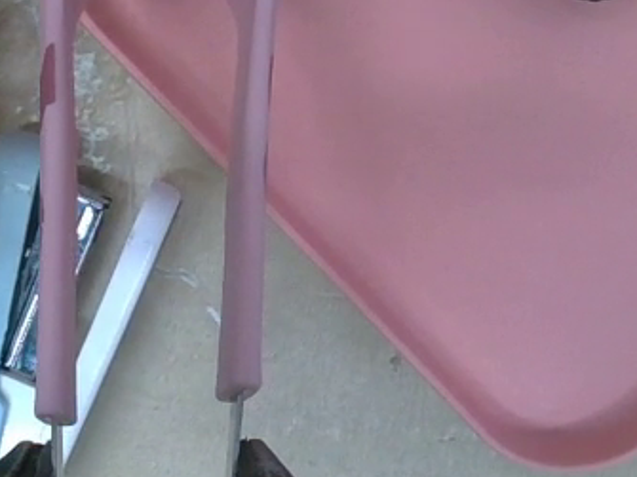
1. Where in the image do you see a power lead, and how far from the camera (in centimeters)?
Not in frame
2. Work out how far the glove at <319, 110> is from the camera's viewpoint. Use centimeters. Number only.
Not in the image
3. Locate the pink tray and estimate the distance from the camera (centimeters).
<512, 236>, 23.7 cm
